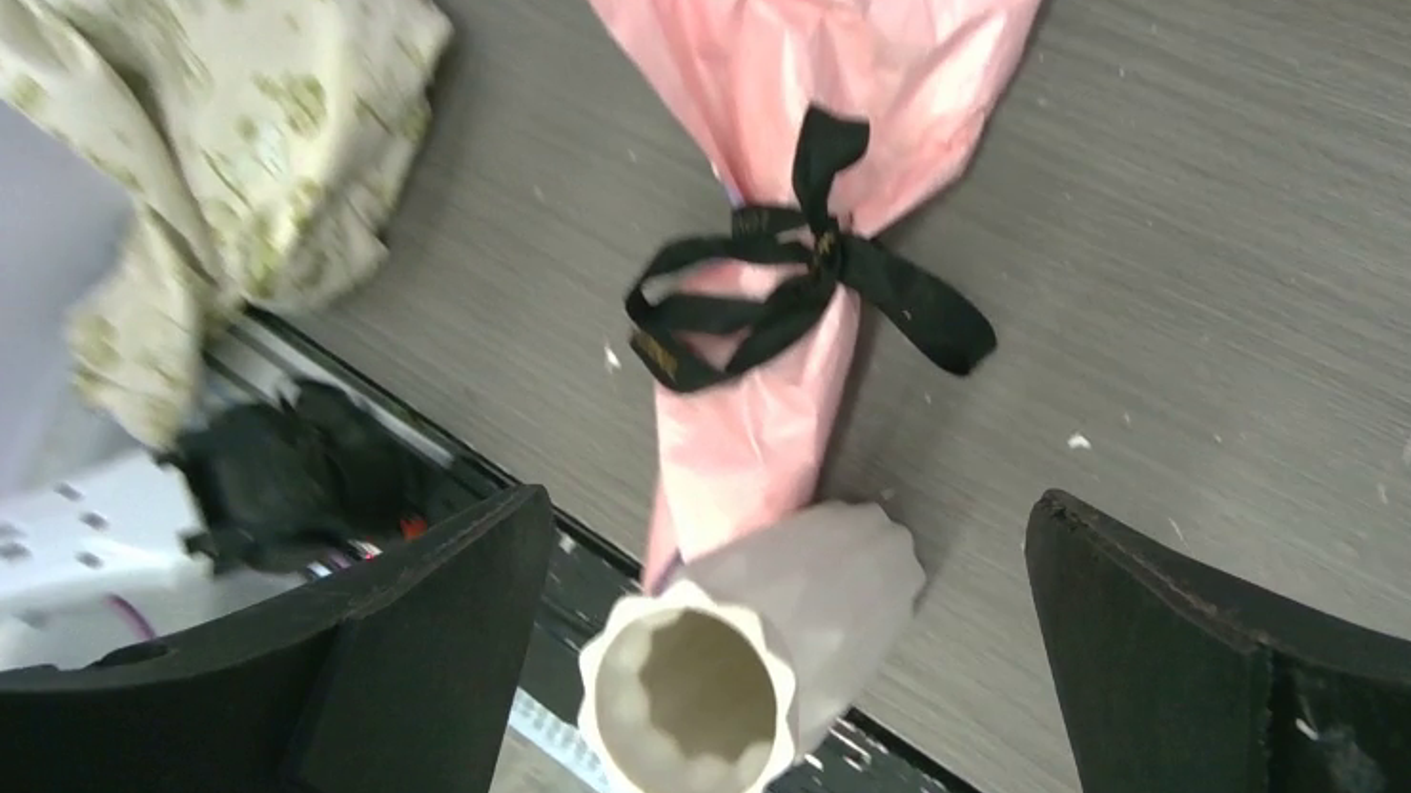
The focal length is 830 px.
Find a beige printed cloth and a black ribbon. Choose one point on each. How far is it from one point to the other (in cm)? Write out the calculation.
Beige printed cloth: pixel (222, 63), depth ≈ 47.2 cm
Black ribbon: pixel (918, 302), depth ≈ 39.7 cm
Difference in the image plane ≈ 41.9 cm
Depth difference = 47.2 - 39.7 = 7.5 cm
Straight-line distance = √(difference in the image plane² + depth difference²) = √(41.9² + 7.5²) = 42.6 cm
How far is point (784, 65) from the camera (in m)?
0.40
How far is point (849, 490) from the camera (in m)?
0.47
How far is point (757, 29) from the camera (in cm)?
40.0
